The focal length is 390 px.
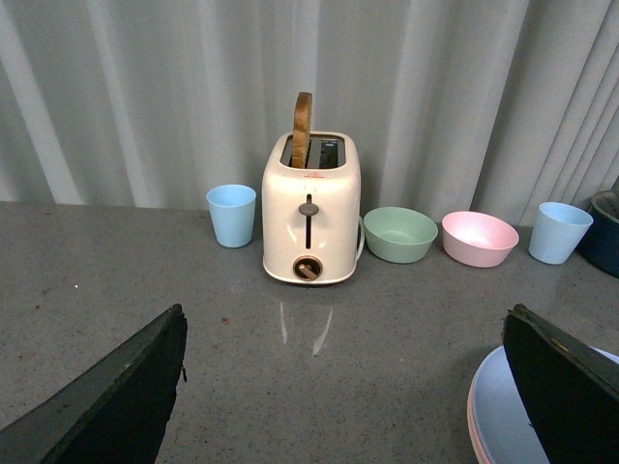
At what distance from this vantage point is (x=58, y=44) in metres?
0.611

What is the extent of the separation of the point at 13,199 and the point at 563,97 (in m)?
1.004

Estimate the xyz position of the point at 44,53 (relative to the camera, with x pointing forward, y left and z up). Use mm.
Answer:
(608, 422, 293)

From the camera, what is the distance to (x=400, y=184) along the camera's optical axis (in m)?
0.700

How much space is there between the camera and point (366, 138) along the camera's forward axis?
67.8cm

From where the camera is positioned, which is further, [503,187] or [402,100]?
[503,187]

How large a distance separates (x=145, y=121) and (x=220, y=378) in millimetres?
466

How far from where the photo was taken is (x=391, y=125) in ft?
2.074

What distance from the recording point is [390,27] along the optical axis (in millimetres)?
569

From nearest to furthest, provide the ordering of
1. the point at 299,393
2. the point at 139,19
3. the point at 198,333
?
the point at 299,393, the point at 198,333, the point at 139,19

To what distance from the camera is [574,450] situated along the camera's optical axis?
77 mm

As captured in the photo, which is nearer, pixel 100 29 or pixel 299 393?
pixel 299 393

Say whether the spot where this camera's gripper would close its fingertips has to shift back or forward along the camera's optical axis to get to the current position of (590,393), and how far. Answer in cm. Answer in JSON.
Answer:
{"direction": "back", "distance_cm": 2.9}

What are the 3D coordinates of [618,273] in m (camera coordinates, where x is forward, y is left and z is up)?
(0.587, -0.475, -0.054)

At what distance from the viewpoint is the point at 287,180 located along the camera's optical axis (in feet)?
1.550

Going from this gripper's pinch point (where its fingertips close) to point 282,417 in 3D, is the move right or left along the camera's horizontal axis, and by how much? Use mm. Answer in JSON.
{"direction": "left", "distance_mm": 35}

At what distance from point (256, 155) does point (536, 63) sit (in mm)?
471

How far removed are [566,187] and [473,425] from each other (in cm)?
52.5

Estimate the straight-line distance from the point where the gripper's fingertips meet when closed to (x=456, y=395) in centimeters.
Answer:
36.5

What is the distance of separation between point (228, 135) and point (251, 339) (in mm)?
357

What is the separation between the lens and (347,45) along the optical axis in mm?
604

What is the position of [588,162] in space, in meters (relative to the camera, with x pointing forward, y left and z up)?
(0.642, -0.469, 0.126)

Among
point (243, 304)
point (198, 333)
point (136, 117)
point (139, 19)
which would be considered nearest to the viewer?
point (198, 333)

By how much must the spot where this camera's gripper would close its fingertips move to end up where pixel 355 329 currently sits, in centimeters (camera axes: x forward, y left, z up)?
(38.4, -4.9, -9.3)

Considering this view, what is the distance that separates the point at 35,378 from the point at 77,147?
1.468ft

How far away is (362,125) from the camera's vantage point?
2.191 feet

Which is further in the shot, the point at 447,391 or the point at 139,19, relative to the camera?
the point at 139,19
